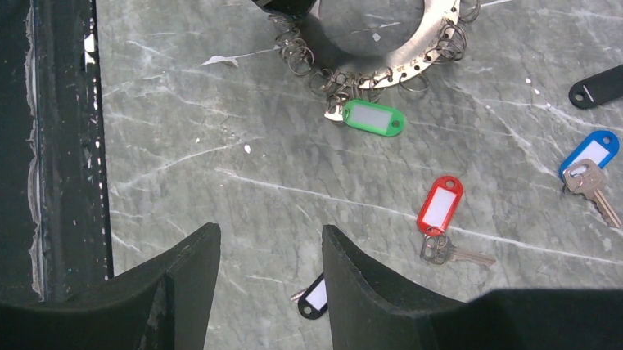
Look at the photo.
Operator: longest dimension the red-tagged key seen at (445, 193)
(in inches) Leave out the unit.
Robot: 1.9
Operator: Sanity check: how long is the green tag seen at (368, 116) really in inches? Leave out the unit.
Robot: 1.9
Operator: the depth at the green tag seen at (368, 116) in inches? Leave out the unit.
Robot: 11.1
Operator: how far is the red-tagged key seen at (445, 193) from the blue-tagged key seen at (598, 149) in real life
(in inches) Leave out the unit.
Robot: 4.4
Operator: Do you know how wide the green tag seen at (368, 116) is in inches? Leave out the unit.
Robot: 0.8
